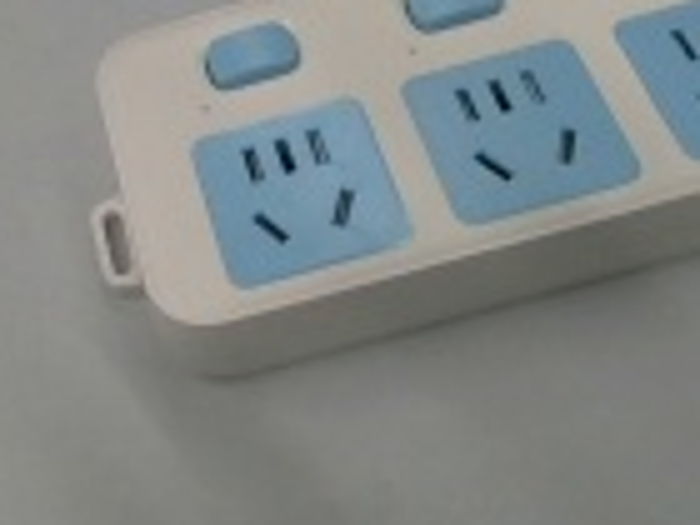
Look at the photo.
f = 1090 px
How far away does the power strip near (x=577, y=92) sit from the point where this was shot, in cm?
About 21.5 cm.
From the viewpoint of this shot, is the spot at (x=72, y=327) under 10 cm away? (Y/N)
N.
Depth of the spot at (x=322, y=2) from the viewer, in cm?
About 22.7 cm.
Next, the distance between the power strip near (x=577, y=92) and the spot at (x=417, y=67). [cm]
About 2.9 cm.
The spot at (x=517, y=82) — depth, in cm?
About 21.6 cm.
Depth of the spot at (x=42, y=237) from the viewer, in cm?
About 23.4 cm.
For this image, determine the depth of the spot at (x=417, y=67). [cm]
About 21.8 cm.
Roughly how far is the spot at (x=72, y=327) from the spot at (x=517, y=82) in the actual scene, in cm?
About 10.2 cm.
